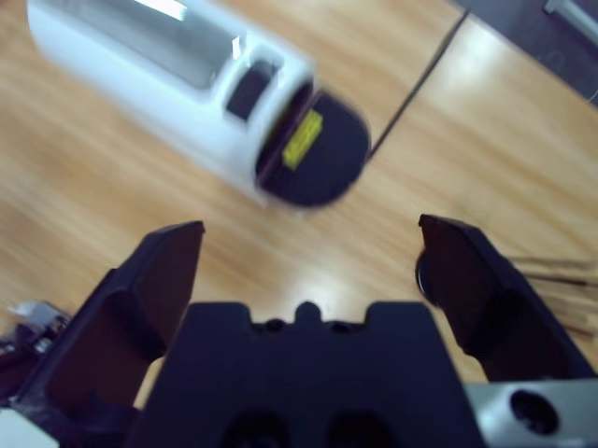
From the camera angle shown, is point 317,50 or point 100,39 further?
point 317,50

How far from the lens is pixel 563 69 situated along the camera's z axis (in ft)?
4.049

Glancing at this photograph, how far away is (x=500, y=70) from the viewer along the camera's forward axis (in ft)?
1.374

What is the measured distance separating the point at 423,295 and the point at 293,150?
0.299 m

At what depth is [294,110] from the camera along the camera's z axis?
0.230 metres

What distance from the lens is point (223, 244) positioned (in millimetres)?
390

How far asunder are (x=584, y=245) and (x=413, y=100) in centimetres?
35.0

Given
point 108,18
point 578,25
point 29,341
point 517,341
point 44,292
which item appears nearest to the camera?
point 517,341

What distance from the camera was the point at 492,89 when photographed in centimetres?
41.8

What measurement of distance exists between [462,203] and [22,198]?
0.626m

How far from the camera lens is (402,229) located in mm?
407

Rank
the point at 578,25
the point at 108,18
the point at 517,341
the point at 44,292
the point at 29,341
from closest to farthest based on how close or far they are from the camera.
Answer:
1. the point at 517,341
2. the point at 108,18
3. the point at 29,341
4. the point at 44,292
5. the point at 578,25

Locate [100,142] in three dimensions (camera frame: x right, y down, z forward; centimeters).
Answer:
(-28.6, -13.2, 38.1)

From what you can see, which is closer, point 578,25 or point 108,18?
point 108,18

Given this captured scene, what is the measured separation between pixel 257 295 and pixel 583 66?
1.848 meters

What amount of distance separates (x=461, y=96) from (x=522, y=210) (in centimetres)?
19.6

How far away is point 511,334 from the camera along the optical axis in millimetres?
72

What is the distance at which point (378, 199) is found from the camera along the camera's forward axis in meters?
0.405

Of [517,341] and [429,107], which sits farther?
[429,107]

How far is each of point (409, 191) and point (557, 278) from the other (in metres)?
0.268

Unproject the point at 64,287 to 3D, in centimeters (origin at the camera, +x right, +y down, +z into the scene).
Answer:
(-33.2, 6.8, 37.4)

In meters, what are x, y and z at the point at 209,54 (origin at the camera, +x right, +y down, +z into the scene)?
(-0.062, -0.116, 0.176)

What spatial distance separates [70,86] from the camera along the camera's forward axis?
1.243 feet
